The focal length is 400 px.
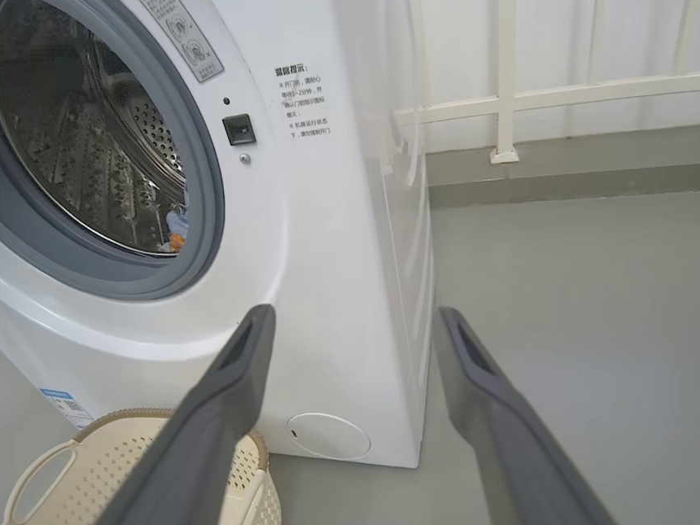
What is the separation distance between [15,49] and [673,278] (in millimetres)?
1036

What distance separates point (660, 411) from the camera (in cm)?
51.9

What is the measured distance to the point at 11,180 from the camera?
0.46 m

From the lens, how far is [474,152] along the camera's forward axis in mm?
1125

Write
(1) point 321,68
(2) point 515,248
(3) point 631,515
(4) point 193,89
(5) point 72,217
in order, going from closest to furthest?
(1) point 321,68
(4) point 193,89
(3) point 631,515
(5) point 72,217
(2) point 515,248

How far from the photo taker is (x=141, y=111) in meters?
0.70

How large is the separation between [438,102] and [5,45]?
88.4 cm

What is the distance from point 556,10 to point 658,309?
2.217ft

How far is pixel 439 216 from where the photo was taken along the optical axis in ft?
3.39

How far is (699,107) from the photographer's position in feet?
3.12

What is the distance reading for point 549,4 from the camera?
85.5cm

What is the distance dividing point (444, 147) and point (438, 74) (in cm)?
20.7

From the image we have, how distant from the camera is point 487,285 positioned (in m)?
0.79

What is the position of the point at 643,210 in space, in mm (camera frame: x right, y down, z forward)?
(649, -115, 873)

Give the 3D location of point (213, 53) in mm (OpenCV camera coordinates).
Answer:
(-95, -147, 271)

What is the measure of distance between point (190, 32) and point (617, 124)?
1116 mm

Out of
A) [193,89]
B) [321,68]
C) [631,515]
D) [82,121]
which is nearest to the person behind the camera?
[321,68]

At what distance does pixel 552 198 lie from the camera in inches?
38.31

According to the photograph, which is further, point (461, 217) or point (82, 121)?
point (461, 217)

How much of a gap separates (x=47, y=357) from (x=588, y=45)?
1.21 m

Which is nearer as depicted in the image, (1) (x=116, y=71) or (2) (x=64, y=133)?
(2) (x=64, y=133)

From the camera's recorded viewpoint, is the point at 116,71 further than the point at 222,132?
Yes

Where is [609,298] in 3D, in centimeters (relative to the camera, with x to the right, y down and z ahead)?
(45.1, 6.2, 69.5)
